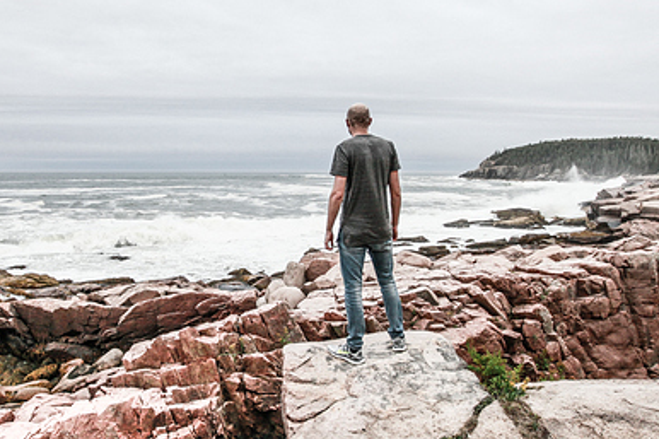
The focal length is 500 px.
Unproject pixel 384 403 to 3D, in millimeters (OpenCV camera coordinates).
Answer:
(463, 1713, 4719)

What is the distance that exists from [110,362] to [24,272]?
36.3 ft

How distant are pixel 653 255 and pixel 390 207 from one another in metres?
7.42

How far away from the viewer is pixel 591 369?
363 inches

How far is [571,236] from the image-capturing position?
86.7 feet

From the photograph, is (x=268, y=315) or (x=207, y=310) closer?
(x=268, y=315)

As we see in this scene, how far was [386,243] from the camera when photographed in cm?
540

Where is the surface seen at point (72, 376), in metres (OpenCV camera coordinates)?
(-4.60, 2.82, 8.18)

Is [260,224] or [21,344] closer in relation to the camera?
[21,344]

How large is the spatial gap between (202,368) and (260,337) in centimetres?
130

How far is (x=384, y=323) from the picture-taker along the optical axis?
7525mm

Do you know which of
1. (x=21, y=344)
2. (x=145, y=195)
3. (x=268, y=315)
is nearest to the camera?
(x=268, y=315)

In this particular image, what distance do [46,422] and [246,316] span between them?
3.61 meters

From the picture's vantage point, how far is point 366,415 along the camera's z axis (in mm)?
4543

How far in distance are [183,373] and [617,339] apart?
780 cm

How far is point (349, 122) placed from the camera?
17.3 feet

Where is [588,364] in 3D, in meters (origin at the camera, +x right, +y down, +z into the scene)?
(4.23, 2.48, 9.25)

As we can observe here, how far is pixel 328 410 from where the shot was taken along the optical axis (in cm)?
463

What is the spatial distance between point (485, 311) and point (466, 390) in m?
3.58

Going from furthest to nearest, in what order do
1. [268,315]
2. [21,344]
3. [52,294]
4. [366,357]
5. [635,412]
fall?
[52,294]
[21,344]
[268,315]
[366,357]
[635,412]

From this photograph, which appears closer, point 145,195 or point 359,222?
point 359,222

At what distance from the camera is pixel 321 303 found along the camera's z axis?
7.91 metres

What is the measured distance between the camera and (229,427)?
5708mm
